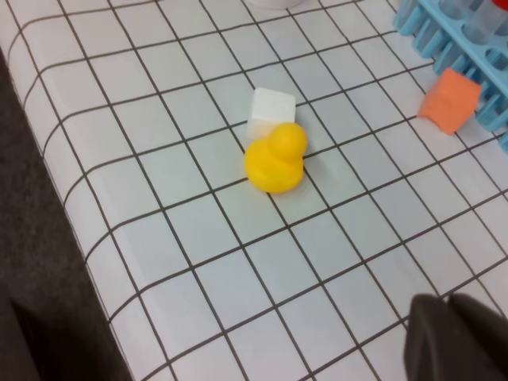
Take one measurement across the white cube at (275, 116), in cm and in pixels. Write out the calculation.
True span ~ 3.4 cm
Endpoints: (250, 112), (294, 119)
Span in pixels = sqrt((294 - 250)**2 + (119 - 112)**2) = 45 px
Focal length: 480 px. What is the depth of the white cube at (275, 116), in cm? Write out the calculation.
Distance = focal length * true span / span in pixels = 480 * 3.4 / 45 = 36.3 cm
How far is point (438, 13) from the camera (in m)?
0.44
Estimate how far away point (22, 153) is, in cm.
107.7
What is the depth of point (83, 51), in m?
0.39
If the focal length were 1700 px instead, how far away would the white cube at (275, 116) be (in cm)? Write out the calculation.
Distance = focal length * true span / span in pixels = 1700 * 3.4 / 45 = 128.4 cm
